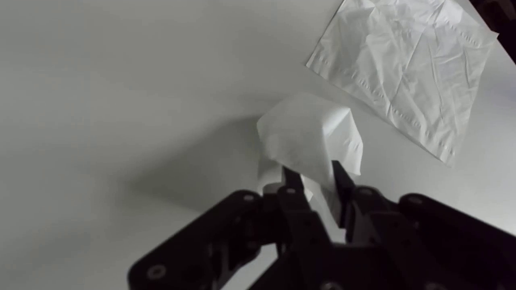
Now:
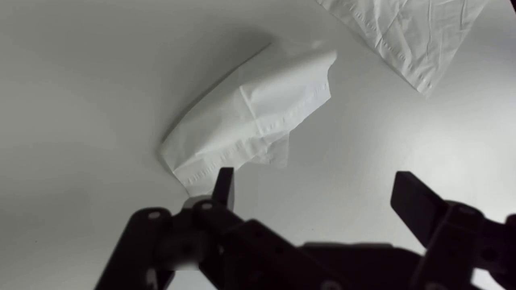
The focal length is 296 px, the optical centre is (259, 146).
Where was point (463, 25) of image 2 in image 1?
[471, 83]
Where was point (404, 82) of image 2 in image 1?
[425, 152]
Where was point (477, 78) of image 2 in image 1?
[499, 138]
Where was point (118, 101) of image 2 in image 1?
[68, 224]
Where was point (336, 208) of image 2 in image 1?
out of view
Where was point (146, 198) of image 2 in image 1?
out of view
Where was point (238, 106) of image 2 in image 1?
hidden
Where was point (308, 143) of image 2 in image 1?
hidden
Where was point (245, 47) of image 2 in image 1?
[236, 132]
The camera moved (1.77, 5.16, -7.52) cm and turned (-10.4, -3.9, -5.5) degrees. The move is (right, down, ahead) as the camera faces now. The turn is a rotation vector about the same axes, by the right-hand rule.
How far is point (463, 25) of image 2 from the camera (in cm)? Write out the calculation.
In image 1: (471, 83)
Lens distortion: small
Without the rotation = (471, 83) rotated by (10.4, 3.9, 5.5) degrees = (524, 43)
Disparity in x = 524 - 463 = 61 px
Pixels from centre = 524 - 259 = 265 px
Depth = (focal length * move right - pixels from centre * move ahead) / disparity = (296 * 1.77 - 265 * (-7.52)) / 61 = (523.92 - (-1992.8)) / 61 = 2516.72 / 61 = 41.3 cm
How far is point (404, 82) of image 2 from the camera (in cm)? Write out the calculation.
In image 1: (425, 152)
Lens distortion: small
Without the rotation = (425, 152) rotated by (10.4, 3.9, 5.5) degrees = (455, 115)
Disparity in x = 455 - 404 = 51 px
Pixels from centre = 455 - 259 = 196 px
Depth = (focal length * move right - pixels from centre * move ahead) / disparity = (296 * 1.77 - 196 * (-7.52)) / 51 = (523.92 - (-1473.92)) / 51 = 1997.84 / 51 = 39.2 cm
